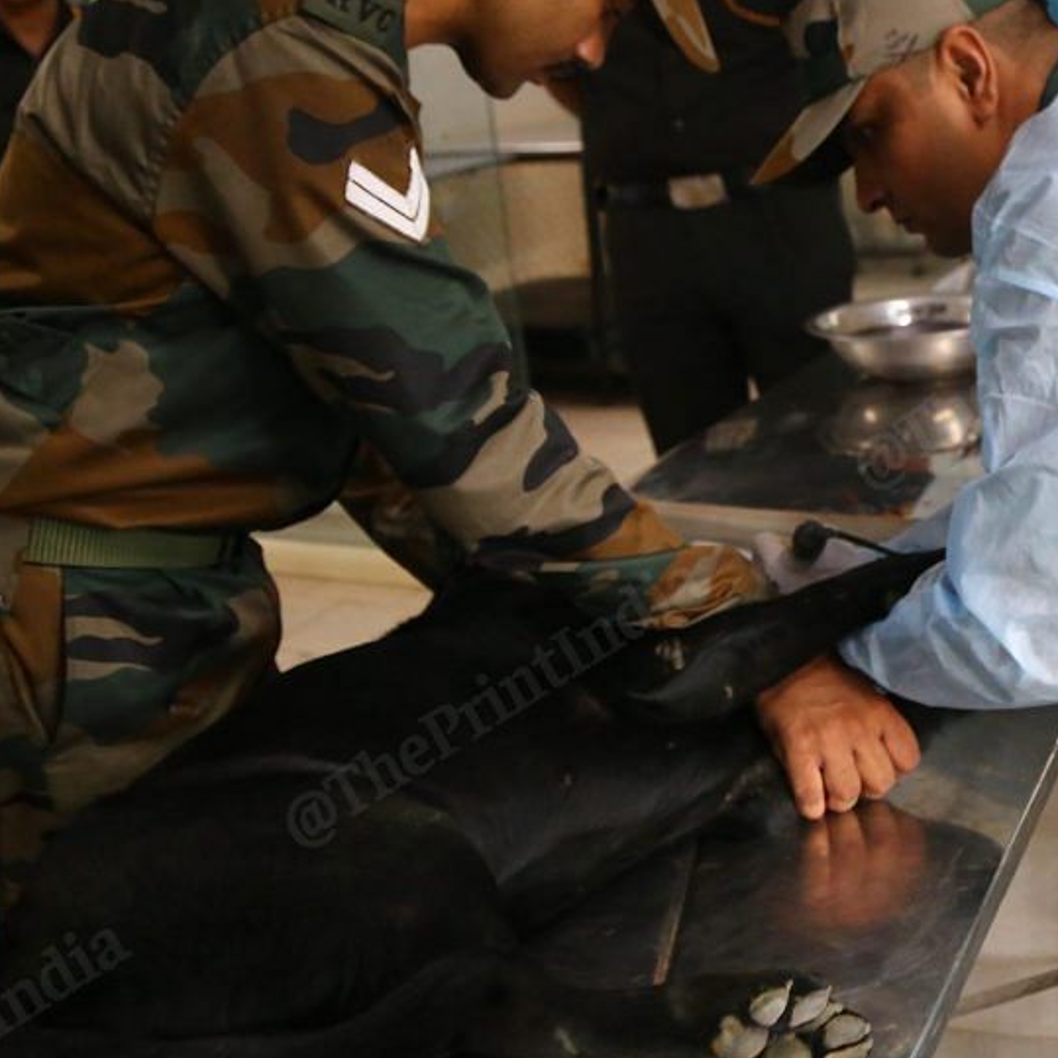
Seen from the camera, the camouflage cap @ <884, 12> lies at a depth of 175.4 cm.
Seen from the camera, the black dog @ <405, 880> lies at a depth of 144.6 cm.
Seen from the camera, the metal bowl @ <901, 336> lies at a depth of 267.1 cm.
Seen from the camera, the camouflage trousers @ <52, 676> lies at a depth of 168.1 cm.
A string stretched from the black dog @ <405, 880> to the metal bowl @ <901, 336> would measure 139.0 cm.
